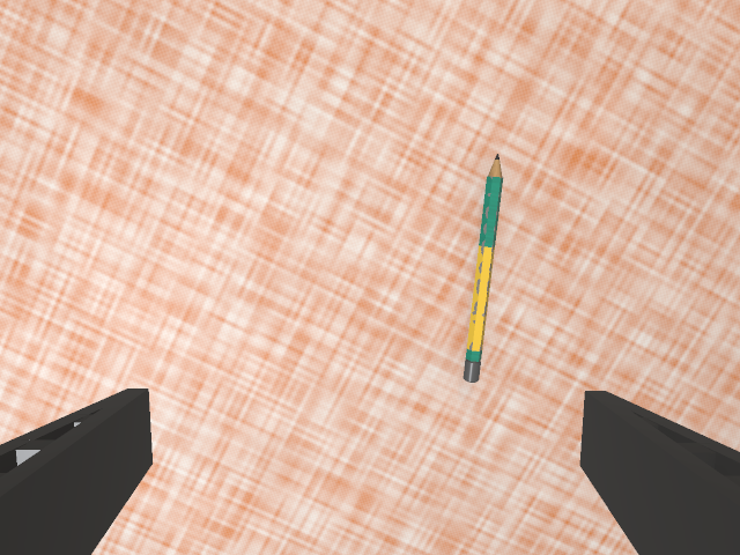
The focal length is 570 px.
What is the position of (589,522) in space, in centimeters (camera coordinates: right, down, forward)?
(13.7, 15.3, 35.8)

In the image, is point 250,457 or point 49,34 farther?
point 250,457

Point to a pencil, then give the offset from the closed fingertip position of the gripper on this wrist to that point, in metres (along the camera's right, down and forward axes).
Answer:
(483, 272), offset (0.064, -0.034, 0.202)

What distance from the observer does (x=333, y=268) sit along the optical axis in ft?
1.072

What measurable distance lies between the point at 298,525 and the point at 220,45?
0.284m

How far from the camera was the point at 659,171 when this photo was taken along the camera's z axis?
320 millimetres

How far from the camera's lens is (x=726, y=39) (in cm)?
30.8

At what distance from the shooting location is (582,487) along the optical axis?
0.354 meters

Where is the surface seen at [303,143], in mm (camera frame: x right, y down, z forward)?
(-37, -73, 314)

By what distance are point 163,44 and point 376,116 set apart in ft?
0.390

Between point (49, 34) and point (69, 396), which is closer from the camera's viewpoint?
point (49, 34)

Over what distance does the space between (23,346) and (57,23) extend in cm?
18.0

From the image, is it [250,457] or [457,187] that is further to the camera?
[250,457]

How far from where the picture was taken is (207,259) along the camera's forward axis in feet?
1.066

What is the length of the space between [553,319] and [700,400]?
0.344ft

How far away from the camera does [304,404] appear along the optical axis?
1.119 feet

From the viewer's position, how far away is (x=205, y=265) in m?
0.325

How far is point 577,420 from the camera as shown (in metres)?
0.346
